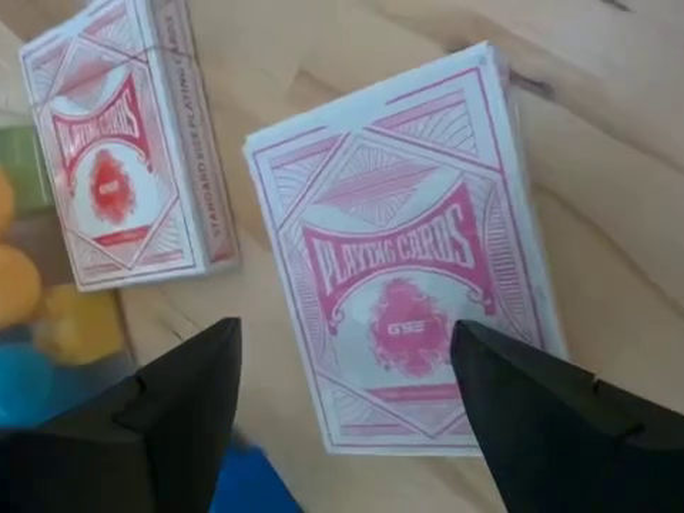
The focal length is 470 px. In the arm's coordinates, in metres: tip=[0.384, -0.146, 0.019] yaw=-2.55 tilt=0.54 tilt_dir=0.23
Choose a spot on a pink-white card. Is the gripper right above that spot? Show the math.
Pink-white card: at (389, 180)
Going straight down, the gripper lands at: (394, 305)
Offset right in the image ≈ 0.003 m
Offset up in the image ≈ 0.037 m
Image right, in the arm's axes = (cos(yaw), sin(yaw)) = (cos(-2.55), sin(-2.55)) = (-0.830, -0.558)
Image up, in the arm's axes = (-sin(yaw), cos(yaw)) = (0.558, -0.830)
Move = offset right · image right + offset up · image up = 0.003 · (-0.830, -0.558) + 0.037 · (0.558, -0.830) = (0.018, -0.032) m
New position = tip + move = (0.384, -0.146) + (0.018, -0.032) = (0.402, -0.178) m
Length of the move = √(0.018² + (-0.032)²) = 0.037 m
Lined up (within 0.02 m)? 0.037 ≥ 0.02, so no
